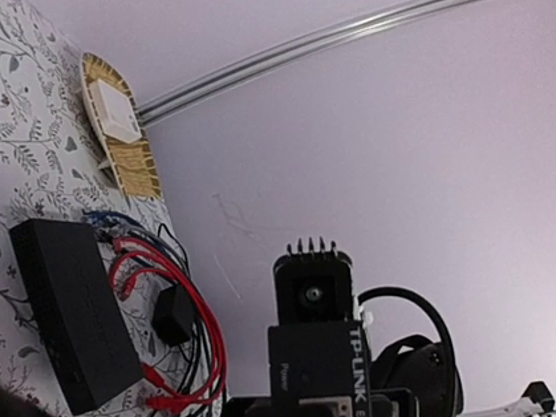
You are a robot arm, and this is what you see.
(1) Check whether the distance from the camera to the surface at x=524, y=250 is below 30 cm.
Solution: No
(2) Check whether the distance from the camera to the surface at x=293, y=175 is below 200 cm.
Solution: Yes
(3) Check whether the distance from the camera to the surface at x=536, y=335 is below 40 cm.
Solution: No
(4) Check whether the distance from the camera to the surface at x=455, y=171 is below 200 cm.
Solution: Yes
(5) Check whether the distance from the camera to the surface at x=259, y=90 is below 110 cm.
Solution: Yes
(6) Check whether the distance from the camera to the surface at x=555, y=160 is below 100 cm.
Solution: Yes
